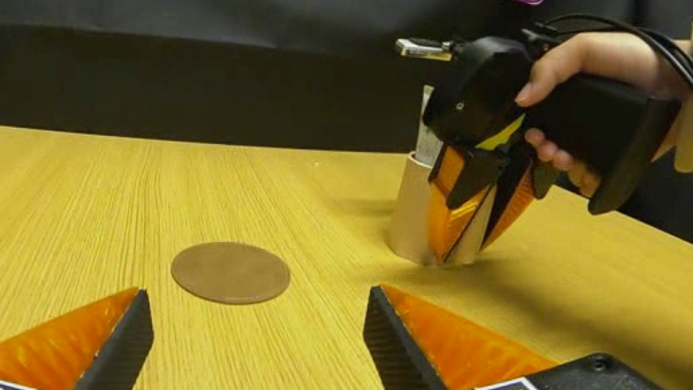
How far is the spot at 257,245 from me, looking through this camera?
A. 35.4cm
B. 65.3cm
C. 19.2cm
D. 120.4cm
A.
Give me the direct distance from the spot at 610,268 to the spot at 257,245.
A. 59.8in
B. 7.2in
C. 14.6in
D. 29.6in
C.
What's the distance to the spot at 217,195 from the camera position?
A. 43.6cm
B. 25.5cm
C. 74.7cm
A.
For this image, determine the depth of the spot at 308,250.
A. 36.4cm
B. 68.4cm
A.
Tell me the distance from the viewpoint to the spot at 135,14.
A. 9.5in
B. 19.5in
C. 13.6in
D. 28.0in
B.
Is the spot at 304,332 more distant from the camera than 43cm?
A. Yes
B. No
B.
